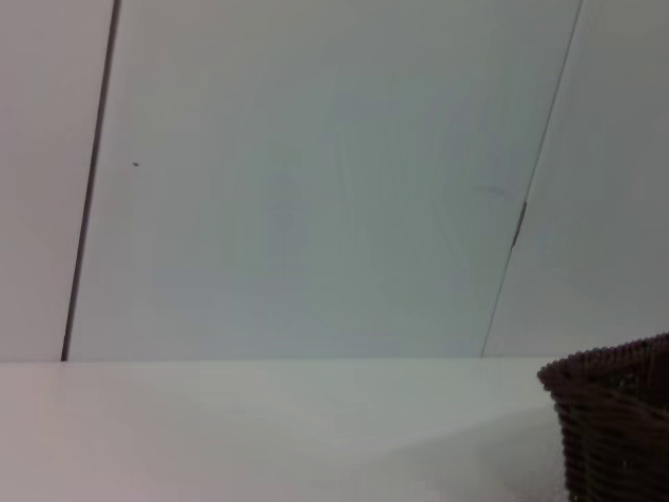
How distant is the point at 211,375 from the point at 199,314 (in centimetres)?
4.8

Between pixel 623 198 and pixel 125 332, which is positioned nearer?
pixel 125 332

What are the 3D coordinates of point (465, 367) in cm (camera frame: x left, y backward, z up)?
(-12.9, -63.6, -11.5)

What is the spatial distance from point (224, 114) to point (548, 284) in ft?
1.30

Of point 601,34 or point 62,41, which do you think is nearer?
point 62,41

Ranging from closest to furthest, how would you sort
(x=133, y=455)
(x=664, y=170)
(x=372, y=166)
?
(x=133, y=455), (x=372, y=166), (x=664, y=170)

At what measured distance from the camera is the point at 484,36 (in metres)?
0.55

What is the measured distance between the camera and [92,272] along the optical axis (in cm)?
44.2

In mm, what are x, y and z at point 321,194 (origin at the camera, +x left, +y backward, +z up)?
(10, -508, 45)

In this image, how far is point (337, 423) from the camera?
0.47 m

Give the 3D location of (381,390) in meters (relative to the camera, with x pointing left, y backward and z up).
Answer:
(-0.040, -0.544, -0.118)

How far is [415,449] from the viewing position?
18.37 inches

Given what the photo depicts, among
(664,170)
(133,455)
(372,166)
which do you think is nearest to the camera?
(133,455)

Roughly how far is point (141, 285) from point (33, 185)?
0.10 meters

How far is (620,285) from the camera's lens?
736mm

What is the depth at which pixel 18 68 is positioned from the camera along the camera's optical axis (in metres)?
0.39

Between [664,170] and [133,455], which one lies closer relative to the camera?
[133,455]

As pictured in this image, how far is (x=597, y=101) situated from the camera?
0.64 m

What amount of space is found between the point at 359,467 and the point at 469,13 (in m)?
0.37

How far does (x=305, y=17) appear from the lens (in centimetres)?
46.1

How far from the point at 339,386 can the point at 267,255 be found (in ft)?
0.41

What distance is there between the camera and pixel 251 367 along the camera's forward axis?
521 millimetres

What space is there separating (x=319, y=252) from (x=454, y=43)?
20.4 cm
